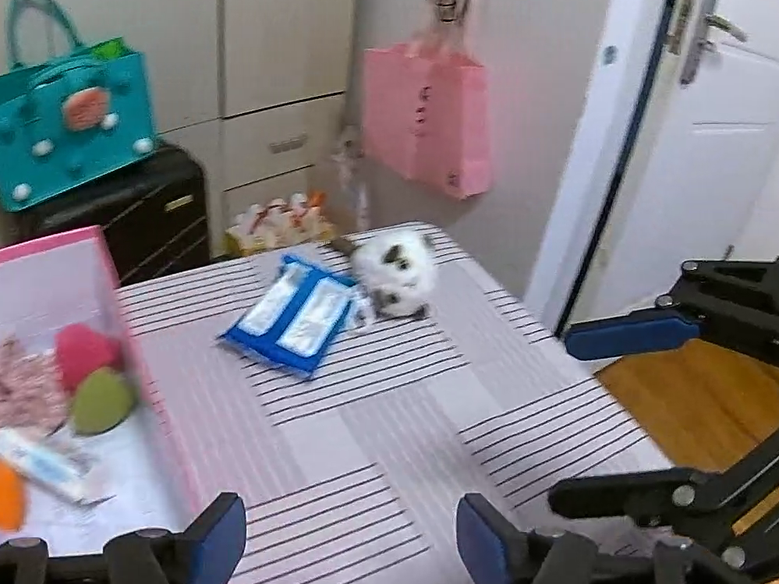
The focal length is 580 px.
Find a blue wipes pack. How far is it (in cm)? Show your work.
Pixel: (290, 330)
Edge pixels: (264, 295), (334, 340)
Size in the image = sqrt((334 - 264)^2 + (340 - 295)^2) = 83 px
Real size ≈ 7.0 cm
Depth = focal length * real size / size in the image = 580 * 7.0 / 83 = 48.9 cm
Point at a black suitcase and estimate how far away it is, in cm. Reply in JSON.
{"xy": [146, 207], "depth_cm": 91.9}
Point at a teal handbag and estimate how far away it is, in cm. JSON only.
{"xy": [60, 122], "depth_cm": 76.5}
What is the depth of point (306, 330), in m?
0.48
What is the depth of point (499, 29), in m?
0.87
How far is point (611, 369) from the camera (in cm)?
144.4
